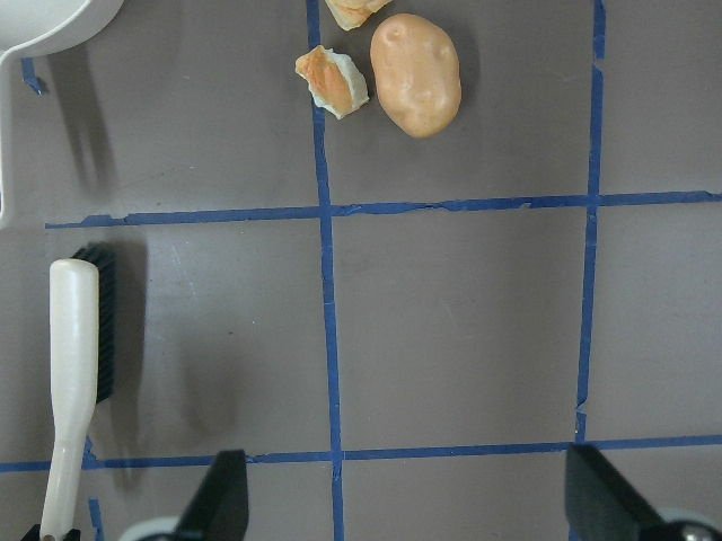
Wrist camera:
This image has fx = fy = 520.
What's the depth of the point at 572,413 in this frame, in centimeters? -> 50.3 cm
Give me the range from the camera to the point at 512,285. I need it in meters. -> 0.477 m
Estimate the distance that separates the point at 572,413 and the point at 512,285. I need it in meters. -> 0.142 m
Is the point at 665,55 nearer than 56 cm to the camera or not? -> yes
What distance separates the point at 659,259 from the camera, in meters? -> 0.472 m
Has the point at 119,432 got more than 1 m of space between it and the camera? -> no
